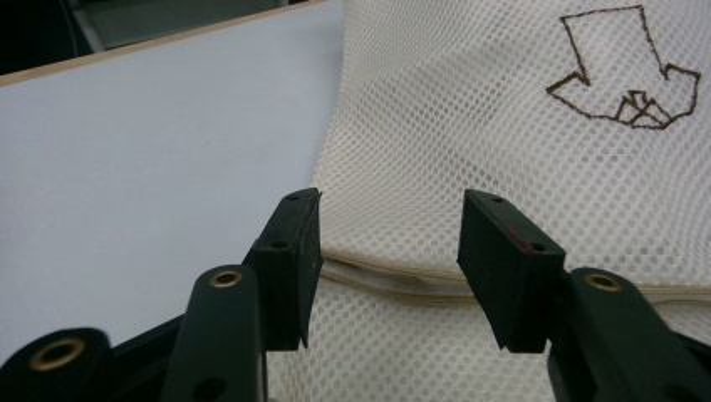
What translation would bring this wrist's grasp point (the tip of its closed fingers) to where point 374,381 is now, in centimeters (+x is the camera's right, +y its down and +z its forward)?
(-0.3, 5.5, 1.3)

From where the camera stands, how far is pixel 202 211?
0.188 meters

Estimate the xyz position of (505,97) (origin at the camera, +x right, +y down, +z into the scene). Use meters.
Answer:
(0.070, -0.049, 0.170)

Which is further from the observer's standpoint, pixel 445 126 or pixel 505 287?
pixel 445 126

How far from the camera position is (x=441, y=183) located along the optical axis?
0.562 ft

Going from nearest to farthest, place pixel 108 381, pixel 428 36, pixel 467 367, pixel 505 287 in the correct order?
1. pixel 108 381
2. pixel 505 287
3. pixel 467 367
4. pixel 428 36

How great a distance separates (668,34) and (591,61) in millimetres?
33

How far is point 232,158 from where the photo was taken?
0.219 meters

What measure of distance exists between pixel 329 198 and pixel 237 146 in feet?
0.267

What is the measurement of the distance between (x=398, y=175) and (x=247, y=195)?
82mm

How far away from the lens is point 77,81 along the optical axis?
0.287m

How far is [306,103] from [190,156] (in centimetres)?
8.9

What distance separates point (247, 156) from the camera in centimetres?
22.0

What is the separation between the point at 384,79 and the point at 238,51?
18.2 centimetres

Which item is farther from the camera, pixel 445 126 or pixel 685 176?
pixel 445 126

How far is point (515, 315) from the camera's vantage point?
74mm

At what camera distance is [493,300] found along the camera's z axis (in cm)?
8.2

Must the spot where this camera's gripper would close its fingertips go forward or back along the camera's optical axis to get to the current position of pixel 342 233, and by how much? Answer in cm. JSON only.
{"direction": "forward", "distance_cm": 4.7}

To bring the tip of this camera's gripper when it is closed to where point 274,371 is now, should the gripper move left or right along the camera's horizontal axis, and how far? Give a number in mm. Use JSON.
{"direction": "left", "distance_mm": 39}

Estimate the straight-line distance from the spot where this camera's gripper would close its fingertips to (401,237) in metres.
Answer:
0.039

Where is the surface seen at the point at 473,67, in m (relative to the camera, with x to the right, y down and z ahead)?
(0.058, -0.066, 0.180)

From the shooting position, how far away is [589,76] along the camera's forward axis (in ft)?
0.516

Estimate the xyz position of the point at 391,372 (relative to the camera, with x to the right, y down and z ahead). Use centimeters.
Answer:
(1.3, 6.0, 12.8)

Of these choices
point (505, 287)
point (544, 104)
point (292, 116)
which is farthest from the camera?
point (292, 116)

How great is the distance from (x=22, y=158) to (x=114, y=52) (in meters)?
0.160

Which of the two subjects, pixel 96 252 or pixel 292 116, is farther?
pixel 292 116

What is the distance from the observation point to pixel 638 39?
157 millimetres
